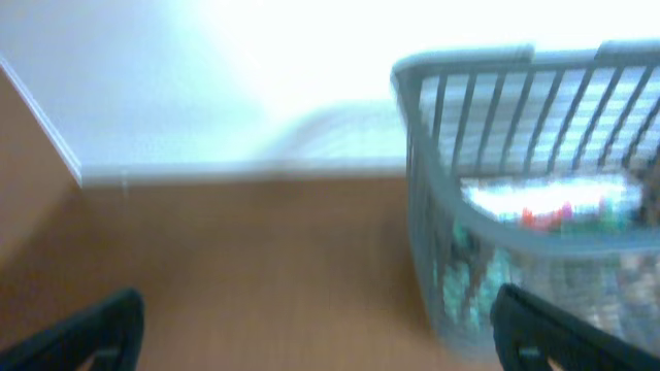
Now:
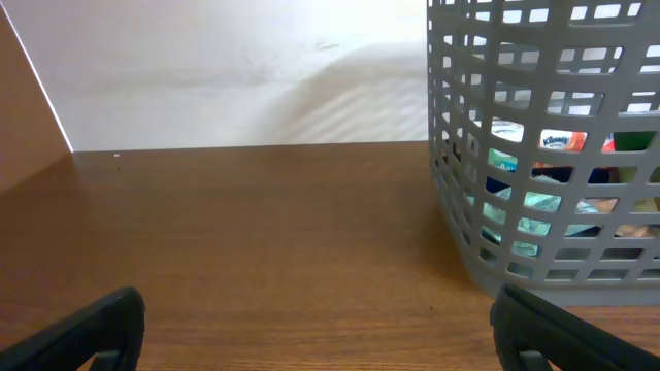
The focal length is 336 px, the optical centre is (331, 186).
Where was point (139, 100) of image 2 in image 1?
[139, 134]
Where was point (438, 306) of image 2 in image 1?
[407, 360]
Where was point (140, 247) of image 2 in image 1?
[170, 301]
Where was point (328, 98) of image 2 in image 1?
[319, 133]
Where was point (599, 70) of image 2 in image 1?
[554, 148]
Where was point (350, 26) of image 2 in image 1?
[339, 75]
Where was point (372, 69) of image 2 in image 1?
[360, 111]
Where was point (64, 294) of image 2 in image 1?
hidden
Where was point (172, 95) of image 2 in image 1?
[171, 130]
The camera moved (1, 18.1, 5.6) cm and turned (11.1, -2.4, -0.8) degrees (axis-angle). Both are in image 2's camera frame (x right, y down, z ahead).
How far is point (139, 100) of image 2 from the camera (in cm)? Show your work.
In image 1: (139, 134)
Lens distortion: small
Without the rotation = (139, 134) rotated by (-11.1, 2.4, 0.8) degrees = (160, 197)
Parallax in y = 197 − 100 = 97 px
Pixels from centre = 197 − 186 = 11 px
Depth = (focal length × move down − pixels from centre × move ahead) ÷ parallax = (336 × 18.1 − 11 × 5.6) ÷ 97 = (6081.6 − 61.6) ÷ 97 = 6020 ÷ 97 = 62.1 cm
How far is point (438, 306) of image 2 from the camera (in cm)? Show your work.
In image 1: (407, 360)
Lens distortion: small
Without the rotation = (407, 360) rotated by (-11.1, 2.4, 0.8) degrees = (430, 457)
Parallax in y = 457 − 306 = 151 px
Pixels from centre = 457 − 186 = 271 px
Depth = (focal length × move down − pixels from centre × move ahead) ÷ parallax = (336 × 18.1 − 271 × 5.6) ÷ 151 = (6081.6 − 1517.6) ÷ 151 = 4564 ÷ 151 = 30.2 cm
